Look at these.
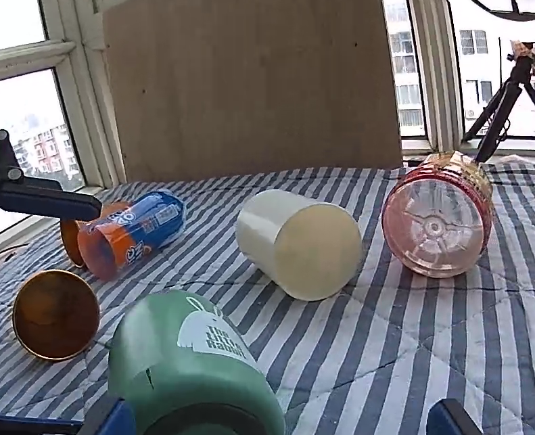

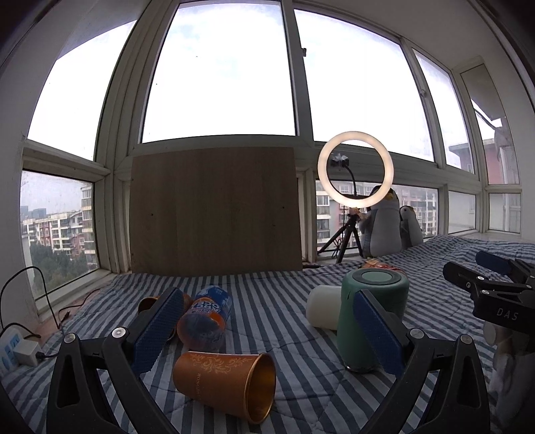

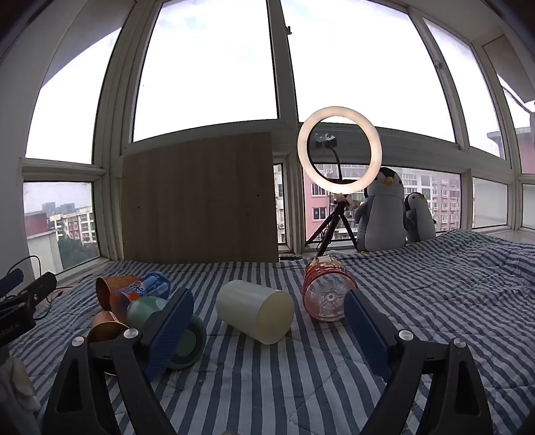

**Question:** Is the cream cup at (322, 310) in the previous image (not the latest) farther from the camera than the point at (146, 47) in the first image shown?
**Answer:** no

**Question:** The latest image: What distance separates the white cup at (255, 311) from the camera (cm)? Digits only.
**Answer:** 22.3

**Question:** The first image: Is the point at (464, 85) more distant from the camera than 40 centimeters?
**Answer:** yes

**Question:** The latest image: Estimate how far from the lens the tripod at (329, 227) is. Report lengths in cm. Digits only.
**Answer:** 60.2

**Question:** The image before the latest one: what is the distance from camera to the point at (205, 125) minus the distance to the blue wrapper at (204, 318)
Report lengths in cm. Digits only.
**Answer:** 41.1

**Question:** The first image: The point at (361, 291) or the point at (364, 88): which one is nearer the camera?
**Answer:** point at (361, 291)

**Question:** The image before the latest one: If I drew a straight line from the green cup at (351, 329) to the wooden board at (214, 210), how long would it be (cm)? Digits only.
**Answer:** 50.2

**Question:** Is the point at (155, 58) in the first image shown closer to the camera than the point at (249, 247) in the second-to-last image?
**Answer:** no

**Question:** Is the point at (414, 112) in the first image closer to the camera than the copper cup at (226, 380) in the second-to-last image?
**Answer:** no

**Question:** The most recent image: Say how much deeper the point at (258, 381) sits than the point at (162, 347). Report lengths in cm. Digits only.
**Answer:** 10.1

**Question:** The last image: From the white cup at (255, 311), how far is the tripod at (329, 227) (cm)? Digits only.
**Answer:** 43.5

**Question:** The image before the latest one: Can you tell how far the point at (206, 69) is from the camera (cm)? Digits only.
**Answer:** 61.6

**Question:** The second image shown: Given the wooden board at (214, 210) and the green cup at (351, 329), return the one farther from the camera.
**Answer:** wooden board

